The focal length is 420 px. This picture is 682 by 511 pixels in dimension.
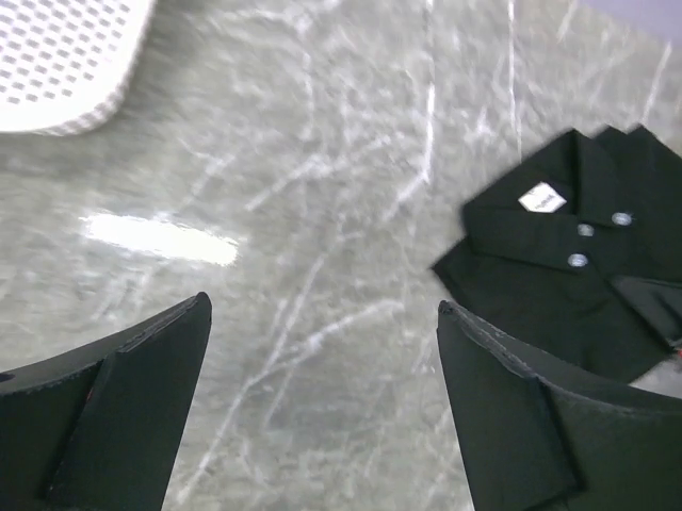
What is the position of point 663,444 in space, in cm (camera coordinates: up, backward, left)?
(-2.2, -4.8, -3.7)

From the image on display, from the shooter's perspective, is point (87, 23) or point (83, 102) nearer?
point (83, 102)

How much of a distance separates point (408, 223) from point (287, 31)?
0.212 meters

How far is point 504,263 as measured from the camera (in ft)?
1.303

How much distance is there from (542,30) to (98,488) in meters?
0.566

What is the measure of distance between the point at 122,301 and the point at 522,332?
13.72 inches

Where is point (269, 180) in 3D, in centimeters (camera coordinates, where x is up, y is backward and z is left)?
(6.9, -37.0, 6.2)

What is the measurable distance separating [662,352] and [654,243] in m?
0.106

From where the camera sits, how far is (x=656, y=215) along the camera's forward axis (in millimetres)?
411

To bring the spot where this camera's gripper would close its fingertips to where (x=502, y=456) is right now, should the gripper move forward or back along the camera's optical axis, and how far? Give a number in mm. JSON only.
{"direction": "back", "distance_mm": 60}

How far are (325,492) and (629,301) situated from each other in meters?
0.328

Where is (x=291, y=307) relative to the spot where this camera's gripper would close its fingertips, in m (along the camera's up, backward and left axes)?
(-0.025, -0.218, 0.036)

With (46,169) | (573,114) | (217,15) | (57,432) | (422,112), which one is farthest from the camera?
(573,114)

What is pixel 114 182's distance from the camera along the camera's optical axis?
13.17 inches

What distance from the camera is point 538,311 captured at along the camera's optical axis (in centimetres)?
38.7

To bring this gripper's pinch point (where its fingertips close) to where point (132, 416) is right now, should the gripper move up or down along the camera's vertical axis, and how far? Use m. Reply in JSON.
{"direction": "down", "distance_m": 0.019}

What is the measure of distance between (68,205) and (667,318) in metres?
0.517

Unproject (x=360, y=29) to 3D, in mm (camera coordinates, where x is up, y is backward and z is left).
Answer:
(225, -406, -21)

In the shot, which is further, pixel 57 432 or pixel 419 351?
pixel 419 351

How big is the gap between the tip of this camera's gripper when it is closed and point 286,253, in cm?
22.5

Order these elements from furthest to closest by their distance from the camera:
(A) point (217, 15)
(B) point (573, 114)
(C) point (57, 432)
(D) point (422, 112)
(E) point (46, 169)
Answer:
1. (B) point (573, 114)
2. (D) point (422, 112)
3. (A) point (217, 15)
4. (E) point (46, 169)
5. (C) point (57, 432)

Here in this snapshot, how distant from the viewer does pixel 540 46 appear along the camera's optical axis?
466 millimetres

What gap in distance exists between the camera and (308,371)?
0.367 meters

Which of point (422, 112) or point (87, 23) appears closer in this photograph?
point (87, 23)

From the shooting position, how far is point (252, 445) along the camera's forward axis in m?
0.350

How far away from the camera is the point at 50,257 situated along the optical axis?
1.044ft

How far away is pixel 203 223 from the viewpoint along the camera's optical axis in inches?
13.84
